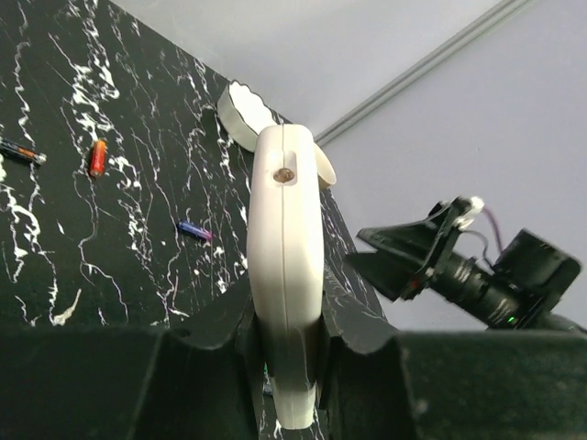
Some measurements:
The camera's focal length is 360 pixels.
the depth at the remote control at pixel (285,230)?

The camera is 3.0 in from the remote control at pixel (285,230).

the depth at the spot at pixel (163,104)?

The camera is 20.1 in from the spot at pixel (163,104).

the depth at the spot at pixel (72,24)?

The camera is 17.4 in from the spot at pixel (72,24).

